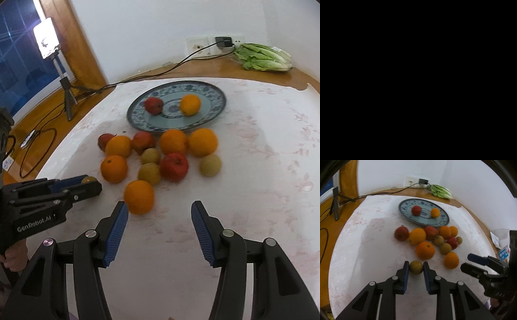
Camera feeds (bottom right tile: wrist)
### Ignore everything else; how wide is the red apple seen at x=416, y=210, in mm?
About 28 millimetres.

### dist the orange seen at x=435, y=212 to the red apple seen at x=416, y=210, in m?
About 0.061 metres.

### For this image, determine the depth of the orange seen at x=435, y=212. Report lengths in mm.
About 216 millimetres.

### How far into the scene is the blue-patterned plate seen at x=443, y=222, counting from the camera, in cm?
About 22.6 centimetres.

